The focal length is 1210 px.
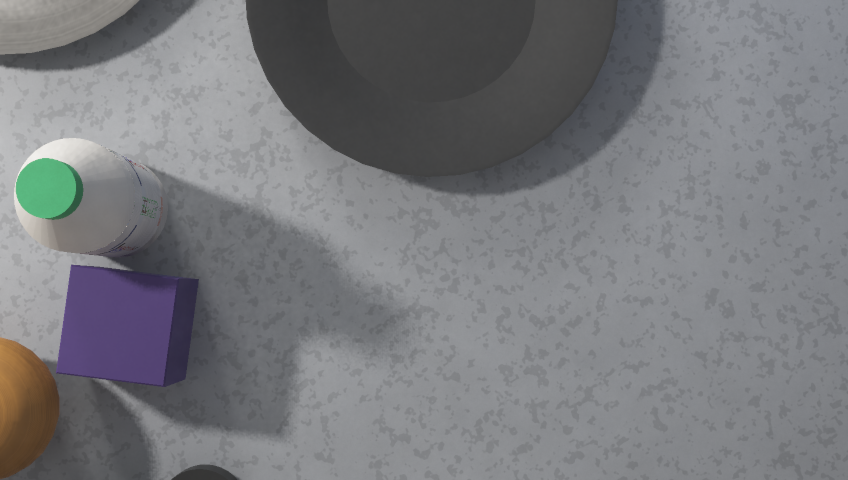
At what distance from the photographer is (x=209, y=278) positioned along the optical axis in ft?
2.424

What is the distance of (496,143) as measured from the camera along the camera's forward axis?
0.723 meters

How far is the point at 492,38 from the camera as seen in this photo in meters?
0.742

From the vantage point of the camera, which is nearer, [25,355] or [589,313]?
[25,355]

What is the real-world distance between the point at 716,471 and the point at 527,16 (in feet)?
0.988

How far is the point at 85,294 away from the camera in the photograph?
677 millimetres

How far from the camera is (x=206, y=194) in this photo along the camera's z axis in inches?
29.18

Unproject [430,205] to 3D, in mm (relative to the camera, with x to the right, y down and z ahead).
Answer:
(4, -21, 741)

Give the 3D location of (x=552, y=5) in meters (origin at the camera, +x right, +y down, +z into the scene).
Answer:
(0.079, -0.144, 0.739)

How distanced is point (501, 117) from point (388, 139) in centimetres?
7.0

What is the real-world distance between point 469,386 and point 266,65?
229 millimetres

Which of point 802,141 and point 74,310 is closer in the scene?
point 74,310

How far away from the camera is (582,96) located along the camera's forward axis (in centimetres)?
72.0

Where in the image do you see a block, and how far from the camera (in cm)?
[127,326], 67.6 cm

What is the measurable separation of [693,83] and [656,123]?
0.111 feet

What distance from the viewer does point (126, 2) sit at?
0.724 metres

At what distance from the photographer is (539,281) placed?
0.739 m
